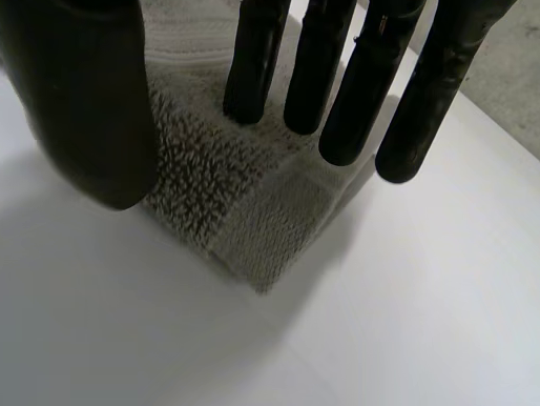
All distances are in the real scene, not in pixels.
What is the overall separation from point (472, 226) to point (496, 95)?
0.38 metres

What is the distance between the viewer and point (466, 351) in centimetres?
16.6

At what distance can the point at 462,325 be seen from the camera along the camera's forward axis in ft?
0.58

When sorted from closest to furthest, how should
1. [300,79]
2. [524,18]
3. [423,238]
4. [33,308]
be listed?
1. [33,308]
2. [300,79]
3. [423,238]
4. [524,18]

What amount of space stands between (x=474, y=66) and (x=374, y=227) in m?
0.46

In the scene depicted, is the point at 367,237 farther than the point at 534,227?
No

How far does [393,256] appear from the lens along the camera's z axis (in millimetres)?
181

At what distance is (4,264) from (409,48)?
57.5 cm

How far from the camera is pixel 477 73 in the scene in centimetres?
54.6

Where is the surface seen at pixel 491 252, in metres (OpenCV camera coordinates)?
(0.127, 0.029, 0.238)

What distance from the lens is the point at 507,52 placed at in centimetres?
52.1

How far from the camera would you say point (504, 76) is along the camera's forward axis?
1.750ft

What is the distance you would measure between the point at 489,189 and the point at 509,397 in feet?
0.63

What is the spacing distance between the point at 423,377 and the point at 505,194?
9.81 inches

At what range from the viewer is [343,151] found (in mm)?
138

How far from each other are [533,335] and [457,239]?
5.7 cm

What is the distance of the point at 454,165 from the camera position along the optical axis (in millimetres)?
310

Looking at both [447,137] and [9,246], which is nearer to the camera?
[9,246]

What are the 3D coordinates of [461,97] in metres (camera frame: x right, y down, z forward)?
(0.252, -0.139, 0.538)

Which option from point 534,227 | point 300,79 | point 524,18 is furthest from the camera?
point 524,18

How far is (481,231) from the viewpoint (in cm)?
25.1

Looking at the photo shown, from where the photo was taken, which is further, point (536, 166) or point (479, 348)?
point (536, 166)

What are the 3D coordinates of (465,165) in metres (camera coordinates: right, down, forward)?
(0.155, -0.030, 0.326)
